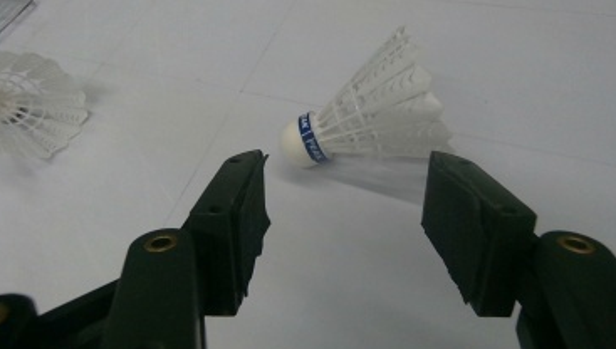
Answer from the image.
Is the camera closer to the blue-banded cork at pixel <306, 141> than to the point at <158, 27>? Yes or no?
yes
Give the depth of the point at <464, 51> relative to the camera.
211mm
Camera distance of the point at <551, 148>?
173mm
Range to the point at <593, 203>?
157mm
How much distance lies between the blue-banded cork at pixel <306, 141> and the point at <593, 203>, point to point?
131mm
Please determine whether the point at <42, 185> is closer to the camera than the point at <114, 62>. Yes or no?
yes
